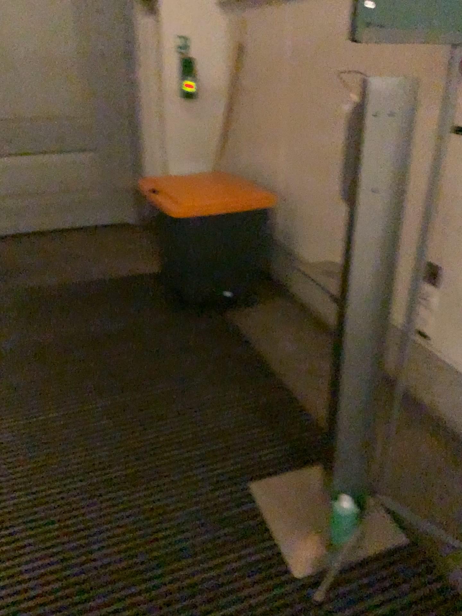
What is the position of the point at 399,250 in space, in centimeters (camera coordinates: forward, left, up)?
(206, -67, 20)

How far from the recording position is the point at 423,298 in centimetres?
204

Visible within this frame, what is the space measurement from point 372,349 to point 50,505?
3.85ft

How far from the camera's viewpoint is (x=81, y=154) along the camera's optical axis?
4.38 meters

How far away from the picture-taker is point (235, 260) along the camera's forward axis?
9.95ft

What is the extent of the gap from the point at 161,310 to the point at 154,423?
40.4 inches

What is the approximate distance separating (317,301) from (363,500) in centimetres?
125

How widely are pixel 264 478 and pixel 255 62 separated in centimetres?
236

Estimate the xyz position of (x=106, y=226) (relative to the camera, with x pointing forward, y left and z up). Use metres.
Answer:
(4.57, 1.10, 0.66)

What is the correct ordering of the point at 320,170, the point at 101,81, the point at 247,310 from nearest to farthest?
the point at 320,170 < the point at 247,310 < the point at 101,81

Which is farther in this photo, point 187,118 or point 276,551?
point 187,118

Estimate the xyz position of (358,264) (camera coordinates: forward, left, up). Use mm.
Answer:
(1327, -330, 94)

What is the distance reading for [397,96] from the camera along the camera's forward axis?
1132 millimetres

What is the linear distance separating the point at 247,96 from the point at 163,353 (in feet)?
5.53

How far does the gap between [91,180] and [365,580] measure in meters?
3.87

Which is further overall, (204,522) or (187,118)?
(187,118)

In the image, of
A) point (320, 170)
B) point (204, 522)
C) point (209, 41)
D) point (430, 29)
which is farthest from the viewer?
point (209, 41)

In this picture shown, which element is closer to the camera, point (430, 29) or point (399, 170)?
point (430, 29)

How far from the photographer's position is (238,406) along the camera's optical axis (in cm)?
222

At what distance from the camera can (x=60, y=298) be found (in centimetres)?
315

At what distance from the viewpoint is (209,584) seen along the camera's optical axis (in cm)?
148

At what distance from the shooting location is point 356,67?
2.18 metres

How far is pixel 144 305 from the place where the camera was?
3078mm
